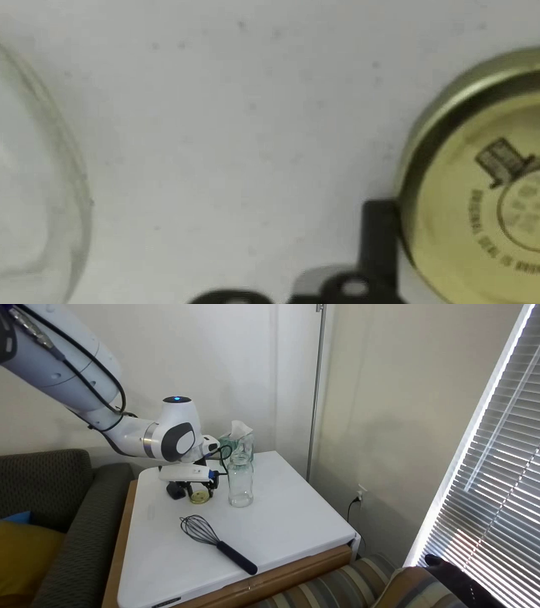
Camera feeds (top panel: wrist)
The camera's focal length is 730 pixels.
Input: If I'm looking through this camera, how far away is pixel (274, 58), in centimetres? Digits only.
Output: 15.2
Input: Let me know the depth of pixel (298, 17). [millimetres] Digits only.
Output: 146
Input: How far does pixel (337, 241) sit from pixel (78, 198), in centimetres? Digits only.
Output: 5.9
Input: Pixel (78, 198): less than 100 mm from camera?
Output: nope
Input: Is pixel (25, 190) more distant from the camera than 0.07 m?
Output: yep
